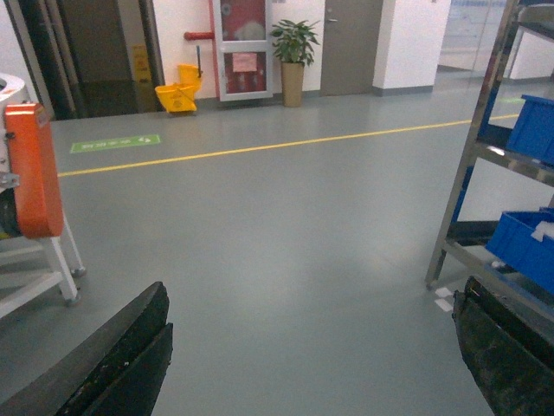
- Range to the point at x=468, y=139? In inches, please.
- 48.7 in
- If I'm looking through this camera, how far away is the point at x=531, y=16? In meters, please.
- 0.995 m
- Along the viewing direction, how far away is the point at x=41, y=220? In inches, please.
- 43.7 in
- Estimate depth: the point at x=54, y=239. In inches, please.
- 52.9 in
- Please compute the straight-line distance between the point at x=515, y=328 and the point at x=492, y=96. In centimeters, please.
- 130.6 cm
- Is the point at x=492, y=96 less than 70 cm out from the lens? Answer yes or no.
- No
